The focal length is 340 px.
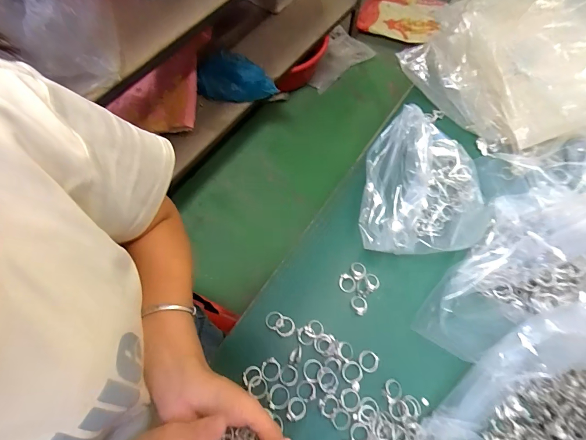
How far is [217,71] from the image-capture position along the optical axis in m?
1.113

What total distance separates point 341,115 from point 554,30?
0.929 meters

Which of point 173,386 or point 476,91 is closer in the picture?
point 173,386

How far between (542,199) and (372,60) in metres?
1.256

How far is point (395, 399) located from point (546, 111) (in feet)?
1.503

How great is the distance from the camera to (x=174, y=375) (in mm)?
295

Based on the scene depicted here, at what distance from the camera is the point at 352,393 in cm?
37.5

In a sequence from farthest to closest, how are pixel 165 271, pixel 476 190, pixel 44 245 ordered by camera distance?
pixel 476 190
pixel 165 271
pixel 44 245

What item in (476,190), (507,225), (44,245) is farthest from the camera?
(476,190)

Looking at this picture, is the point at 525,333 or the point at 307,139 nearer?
the point at 525,333

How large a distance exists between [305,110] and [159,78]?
1.929ft

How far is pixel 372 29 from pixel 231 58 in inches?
32.51

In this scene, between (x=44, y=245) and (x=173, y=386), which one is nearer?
(x=44, y=245)

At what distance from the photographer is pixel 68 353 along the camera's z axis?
0.205m

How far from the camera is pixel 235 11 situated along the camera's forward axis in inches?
48.26

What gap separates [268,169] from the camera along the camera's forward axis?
4.452 feet

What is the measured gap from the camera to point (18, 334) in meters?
0.184

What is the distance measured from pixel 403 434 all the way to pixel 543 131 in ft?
1.484

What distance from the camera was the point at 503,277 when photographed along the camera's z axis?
1.380ft

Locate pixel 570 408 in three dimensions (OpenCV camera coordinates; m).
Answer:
(0.277, 0.188, 0.338)

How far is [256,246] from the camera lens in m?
1.241

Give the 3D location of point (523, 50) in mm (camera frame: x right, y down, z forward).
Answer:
(374, -274, 549)

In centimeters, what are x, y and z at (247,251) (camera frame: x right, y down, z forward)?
(-16.5, 11.2, 122.3)
